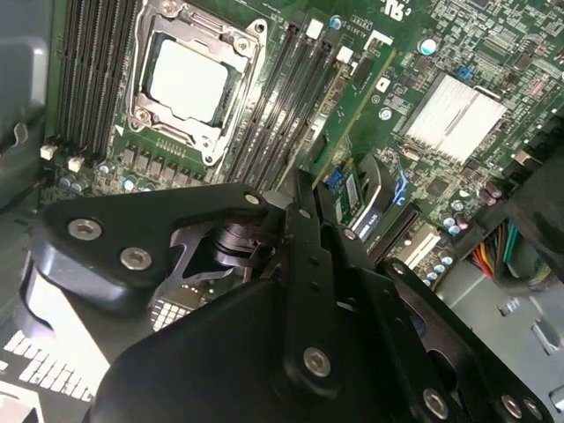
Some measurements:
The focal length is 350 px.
Give me the depth of the finned silver heat sink at pixel (x=454, y=115). -> 207 mm.
camera to the CPU socket at pixel (x=189, y=79) longer than camera to point (x=160, y=361)? Reply YES or NO. -> YES.
What depth would a depth sensor at the camera report for point (x=421, y=104)? -> 211 mm.
distance from camera to point (x=341, y=210)? -> 206 mm.
Depth to point (x=59, y=382), please. -> 203 mm.
From the CPU socket at pixel (x=189, y=79), how far is the finned silver heat sink at pixel (x=454, y=115)? -> 163 mm.
What's the range from the camera to point (x=552, y=318)? -> 189 mm.
